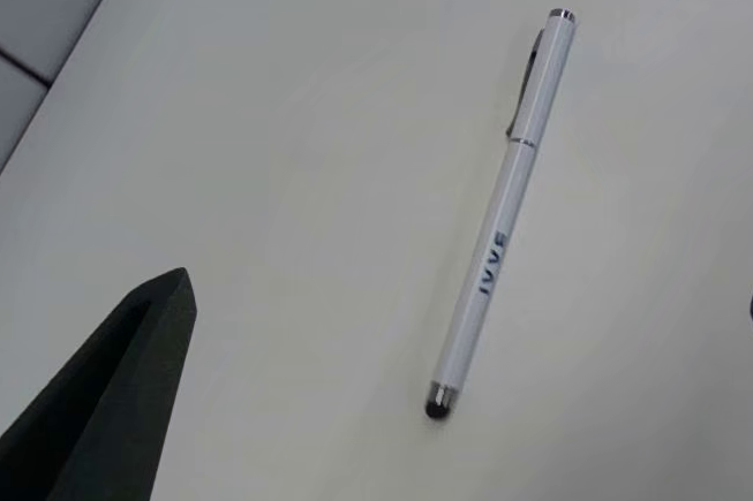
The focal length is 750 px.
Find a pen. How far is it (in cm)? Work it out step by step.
Position in the image: (551, 45)
Edge pixels: (438, 420), (562, 10)
Span in pixels = √((562 − 438)² + (420 − 10)²) = 428 px
Physical span ≈ 14.2 cm
Distance from the camera = focal length × physical span / span in pixels = 750 × 14.2 / 428 = 24.9 cm
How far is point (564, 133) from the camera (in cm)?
24.9
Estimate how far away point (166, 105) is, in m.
0.276
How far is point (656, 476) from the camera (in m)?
0.228
